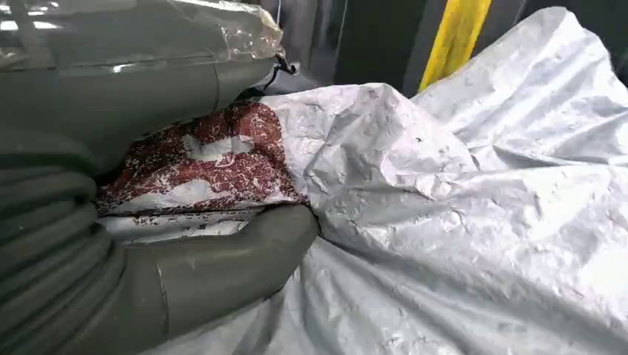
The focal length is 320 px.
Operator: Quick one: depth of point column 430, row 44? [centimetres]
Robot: 17.7 cm
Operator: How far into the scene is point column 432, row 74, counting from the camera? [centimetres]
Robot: 18.2 cm
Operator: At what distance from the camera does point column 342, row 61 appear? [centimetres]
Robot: 20.2 cm
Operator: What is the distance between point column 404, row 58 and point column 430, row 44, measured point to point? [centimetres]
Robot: 1.6 cm
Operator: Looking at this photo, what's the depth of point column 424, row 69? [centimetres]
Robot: 18.3 cm
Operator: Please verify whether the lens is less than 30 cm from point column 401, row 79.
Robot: yes
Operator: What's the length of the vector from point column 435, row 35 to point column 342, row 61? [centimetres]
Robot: 5.7 cm
